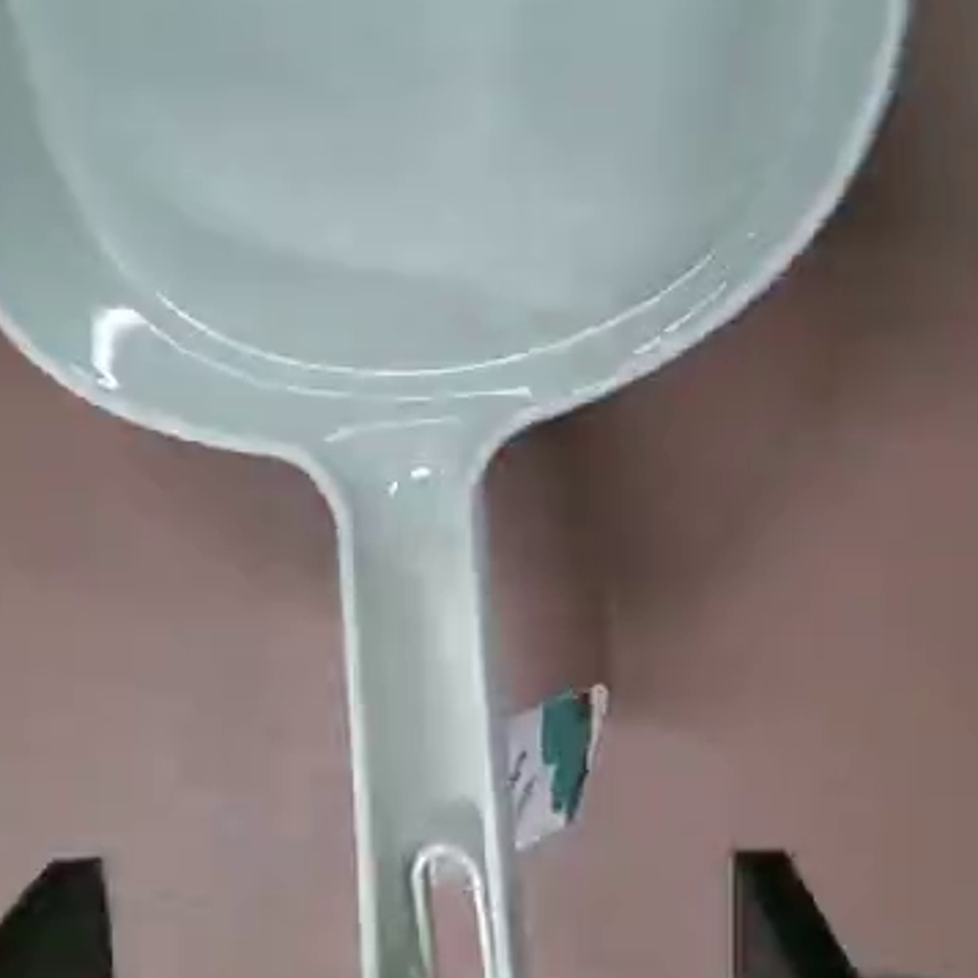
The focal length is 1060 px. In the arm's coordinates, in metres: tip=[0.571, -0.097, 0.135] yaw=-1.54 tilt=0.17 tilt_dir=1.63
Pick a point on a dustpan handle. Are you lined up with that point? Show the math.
Dustpan handle: pixel (425, 760)
Going straight down, the gripper lands at: (493, 736)
Gap right in the image ≈ -0.013 m
Gap up in the image ≈ -0.005 m
Image right, in the arm's axes = (cos(yaw), sin(yaw)) = (cos(-1.54), sin(-1.54)) = (0.031, -1.000)
Image up, in the arm's axes = (-sin(yaw), cos(yaw)) = (1.000, 0.031)
Move = gap right × image right + gap up × image up = -0.013 × (0.031, -1.000) + (-0.005) × (1.000, 0.031) = (-0.005, 0.013) m
Goal = tip + move = (0.571, -0.097) + (-0.005, 0.013) = (0.566, -0.084) m
Distance to move = √((-0.005)² + 0.013²) = 0.014 m
Lined up (within 0.02 m)? 0.014 < 0.02, so yes
